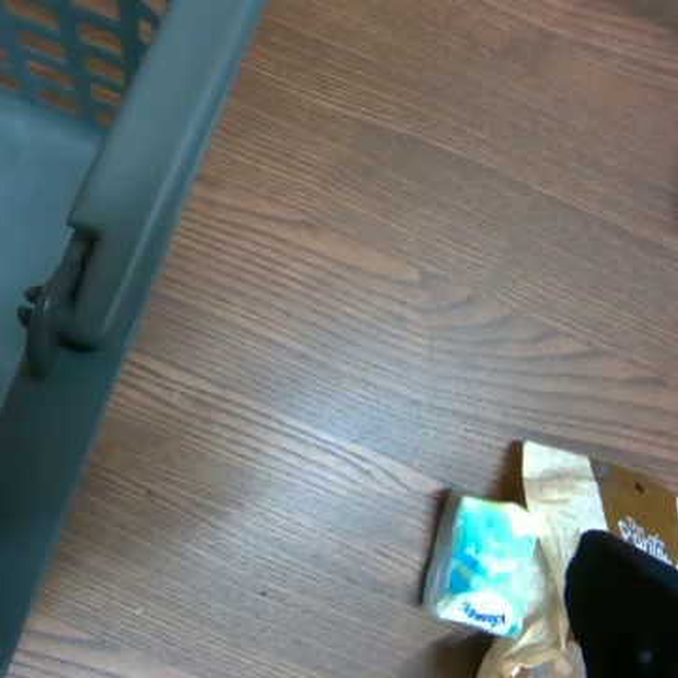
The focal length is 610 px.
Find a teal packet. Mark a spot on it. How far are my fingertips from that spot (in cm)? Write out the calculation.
Where the fingertips would meet: pixel (267, 557), depth ≈ 9.5 cm
Teal packet: pixel (483, 573), depth ≈ 35.0 cm
Ahead = object depth − fingertip depth = 35.0 − 9.5 = 25.5 cm
Right of the fingertips ≈ 12.1 cm
Down from the fingertips ≈ 10.0 cm
Total distance = √(ahead² + right² + down²) = √(25.5² + 12.1² + 10.0²) = 29.9 cm
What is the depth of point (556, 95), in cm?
43.6
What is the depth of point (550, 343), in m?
0.409
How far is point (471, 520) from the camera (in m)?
0.357
